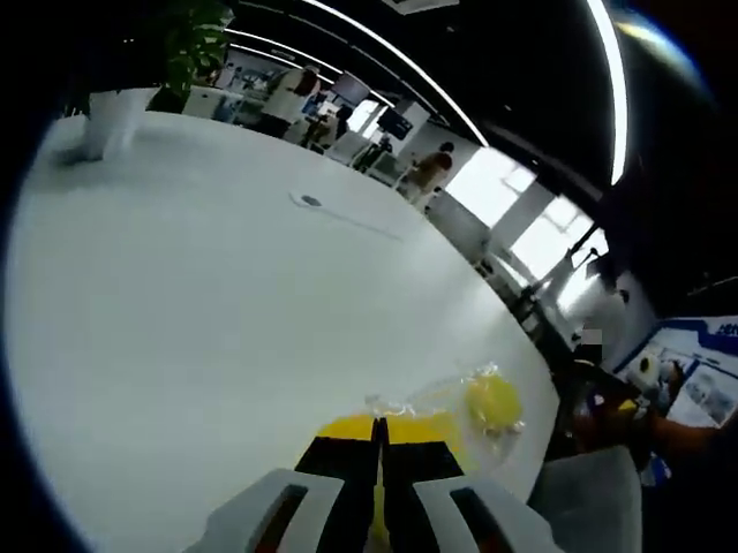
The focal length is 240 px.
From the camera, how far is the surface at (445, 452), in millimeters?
72
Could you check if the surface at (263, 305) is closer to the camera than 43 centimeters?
Yep.
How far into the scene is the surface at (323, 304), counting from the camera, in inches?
9.9
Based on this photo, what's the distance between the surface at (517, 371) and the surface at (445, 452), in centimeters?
47.6
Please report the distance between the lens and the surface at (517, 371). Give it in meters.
0.452
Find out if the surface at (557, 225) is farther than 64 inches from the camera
Yep.
